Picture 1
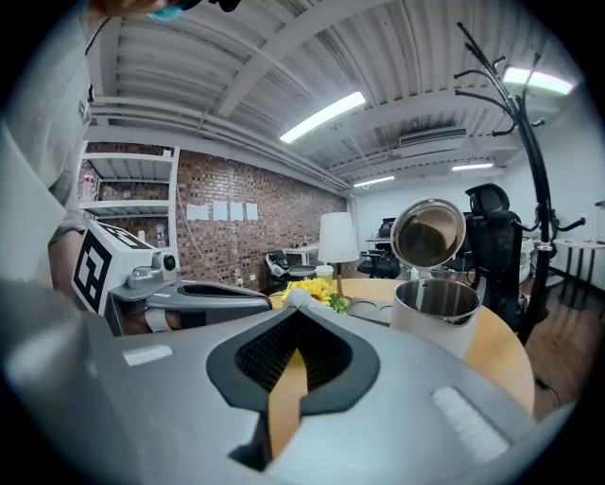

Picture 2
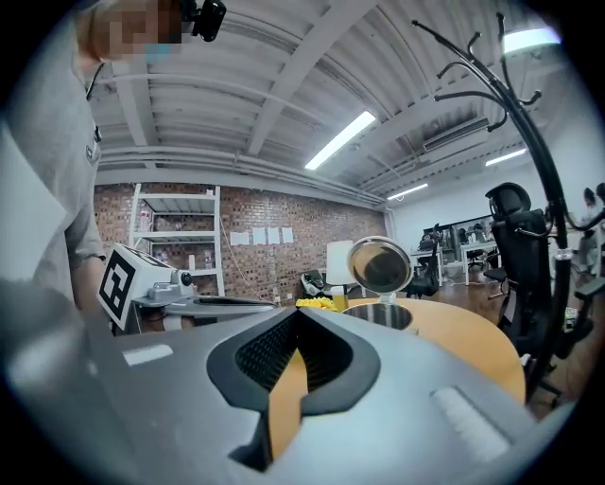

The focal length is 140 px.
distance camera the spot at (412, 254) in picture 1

The image puts the spot at (412, 254) in picture 1 at a depth of 0.7 ft.

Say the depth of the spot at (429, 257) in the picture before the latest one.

Measured from the camera, the spot at (429, 257) in the picture before the latest one is 0.6 ft away.

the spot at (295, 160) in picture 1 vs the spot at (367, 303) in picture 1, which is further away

Of the spot at (295, 160) in picture 1 and the spot at (367, 303) in picture 1, the camera is farther from the spot at (295, 160) in picture 1.

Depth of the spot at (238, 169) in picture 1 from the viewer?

The spot at (238, 169) in picture 1 has a depth from the camera of 7.1 ft.

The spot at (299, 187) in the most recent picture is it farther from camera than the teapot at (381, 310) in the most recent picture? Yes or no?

yes

